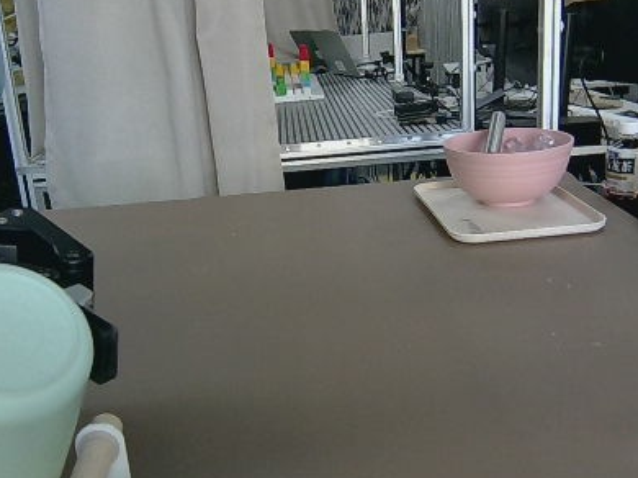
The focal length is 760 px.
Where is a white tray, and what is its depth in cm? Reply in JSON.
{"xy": [555, 215], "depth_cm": 110.3}
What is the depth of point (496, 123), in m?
1.243
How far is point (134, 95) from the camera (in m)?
1.912
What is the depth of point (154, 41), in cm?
188.5
